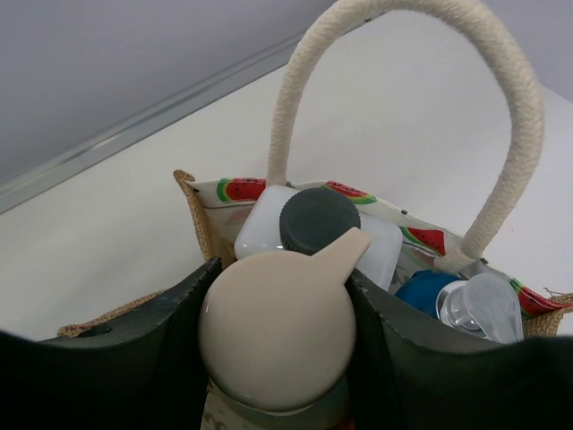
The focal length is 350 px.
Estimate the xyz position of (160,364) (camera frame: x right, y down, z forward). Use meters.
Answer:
(-0.028, 0.032, 0.077)

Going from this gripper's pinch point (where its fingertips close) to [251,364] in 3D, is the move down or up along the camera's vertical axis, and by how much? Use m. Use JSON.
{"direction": "down", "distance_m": 0.021}

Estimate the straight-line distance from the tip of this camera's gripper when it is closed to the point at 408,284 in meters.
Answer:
0.076

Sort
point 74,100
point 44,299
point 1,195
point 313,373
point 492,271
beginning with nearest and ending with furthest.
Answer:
point 313,373
point 492,271
point 44,299
point 1,195
point 74,100

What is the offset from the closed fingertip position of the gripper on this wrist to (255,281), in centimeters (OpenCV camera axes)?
(-0.6, 0.0, -3.7)

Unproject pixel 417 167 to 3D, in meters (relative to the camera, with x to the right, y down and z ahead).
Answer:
(0.146, -0.055, 0.388)

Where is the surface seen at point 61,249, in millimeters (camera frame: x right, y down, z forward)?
(-226, 32, 349)

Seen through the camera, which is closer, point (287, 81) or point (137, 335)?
point (137, 335)

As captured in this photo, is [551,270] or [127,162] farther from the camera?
[127,162]

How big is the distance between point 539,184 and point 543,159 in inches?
1.51

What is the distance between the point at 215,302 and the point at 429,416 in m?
0.067

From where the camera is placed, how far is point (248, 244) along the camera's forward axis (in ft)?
0.542

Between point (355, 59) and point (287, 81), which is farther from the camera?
point (355, 59)

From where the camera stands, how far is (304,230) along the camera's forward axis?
0.148 meters

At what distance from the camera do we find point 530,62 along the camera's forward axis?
0.438 m

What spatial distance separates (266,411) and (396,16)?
1.926ft

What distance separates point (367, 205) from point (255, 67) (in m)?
0.379

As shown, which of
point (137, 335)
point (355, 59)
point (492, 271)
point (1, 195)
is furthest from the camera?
point (355, 59)

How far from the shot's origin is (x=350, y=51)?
1.608 ft

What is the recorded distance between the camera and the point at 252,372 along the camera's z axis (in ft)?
0.323

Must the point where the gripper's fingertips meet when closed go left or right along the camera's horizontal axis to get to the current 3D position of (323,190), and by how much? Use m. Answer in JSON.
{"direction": "right", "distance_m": 0.021}

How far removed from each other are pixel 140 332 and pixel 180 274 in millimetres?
268

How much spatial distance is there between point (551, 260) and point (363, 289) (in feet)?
1.051

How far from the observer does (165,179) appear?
1.276 feet

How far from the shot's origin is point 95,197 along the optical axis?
37.9 centimetres

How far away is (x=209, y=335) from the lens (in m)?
0.103

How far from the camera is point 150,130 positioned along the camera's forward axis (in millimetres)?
435
